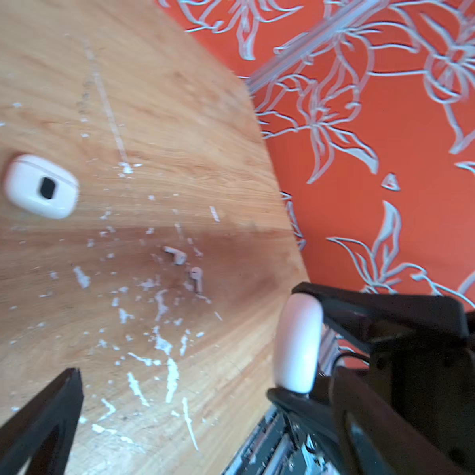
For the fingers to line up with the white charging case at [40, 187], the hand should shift 0.131 metres left.
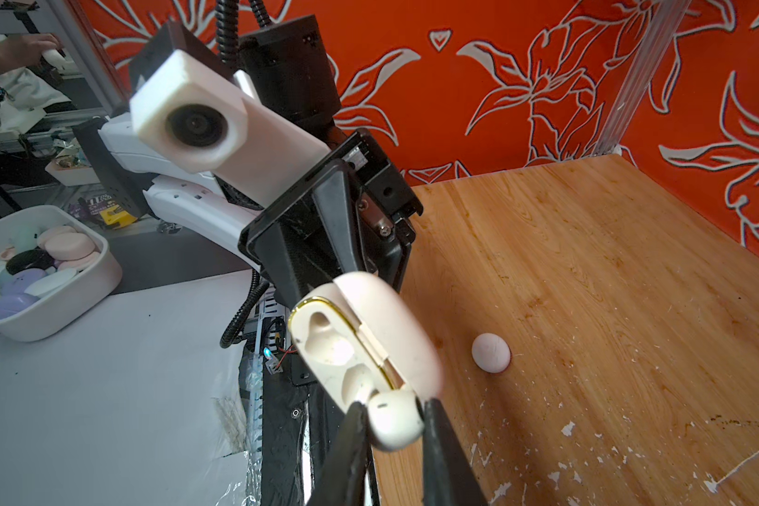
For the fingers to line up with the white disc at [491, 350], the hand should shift 0.129 metres right.
